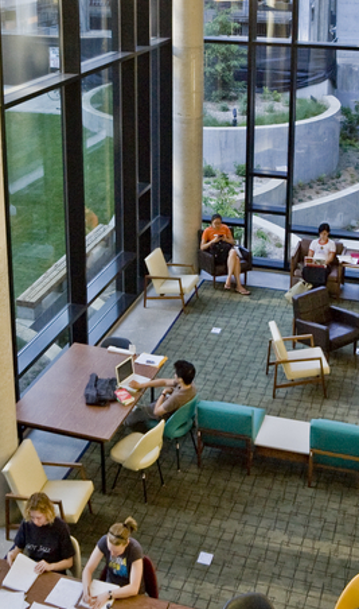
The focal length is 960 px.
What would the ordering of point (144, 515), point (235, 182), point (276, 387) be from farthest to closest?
point (235, 182)
point (276, 387)
point (144, 515)

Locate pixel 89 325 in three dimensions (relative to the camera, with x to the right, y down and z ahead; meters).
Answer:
(-1.04, 0.24, 11.08)

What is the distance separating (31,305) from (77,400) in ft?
4.08

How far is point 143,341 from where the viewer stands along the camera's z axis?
36.3 feet

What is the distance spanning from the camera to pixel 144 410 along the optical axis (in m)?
8.97

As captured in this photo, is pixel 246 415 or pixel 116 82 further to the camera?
pixel 116 82

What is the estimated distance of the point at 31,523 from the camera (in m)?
6.37

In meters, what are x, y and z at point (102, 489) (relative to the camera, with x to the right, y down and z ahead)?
(-0.67, 1.61, 8.38)

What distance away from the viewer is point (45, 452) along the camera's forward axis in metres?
8.94

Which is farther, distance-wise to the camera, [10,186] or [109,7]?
[109,7]

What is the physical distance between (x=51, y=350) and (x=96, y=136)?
2.50 metres

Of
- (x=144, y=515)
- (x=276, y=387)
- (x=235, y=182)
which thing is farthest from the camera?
(x=235, y=182)

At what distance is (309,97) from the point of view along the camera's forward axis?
500 inches

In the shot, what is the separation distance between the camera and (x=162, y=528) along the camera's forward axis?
7.87m

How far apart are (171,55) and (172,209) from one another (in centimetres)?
203

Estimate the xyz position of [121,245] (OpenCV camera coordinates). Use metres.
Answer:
(-0.71, -0.72, 11.79)

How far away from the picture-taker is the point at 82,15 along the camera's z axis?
9770 mm

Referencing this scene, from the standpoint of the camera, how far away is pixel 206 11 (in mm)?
12865

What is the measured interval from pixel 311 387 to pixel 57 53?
426cm

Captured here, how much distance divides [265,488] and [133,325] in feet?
11.6

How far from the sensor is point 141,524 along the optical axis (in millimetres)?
7933

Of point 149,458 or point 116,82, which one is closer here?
point 149,458

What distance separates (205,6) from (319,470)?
684 cm
